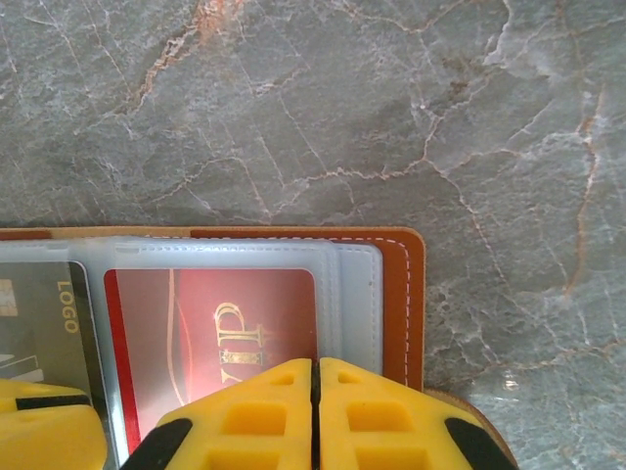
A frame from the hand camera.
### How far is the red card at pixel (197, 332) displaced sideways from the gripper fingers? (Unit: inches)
left 1.2 inches

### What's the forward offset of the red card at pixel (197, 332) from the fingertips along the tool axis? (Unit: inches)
0.2 inches

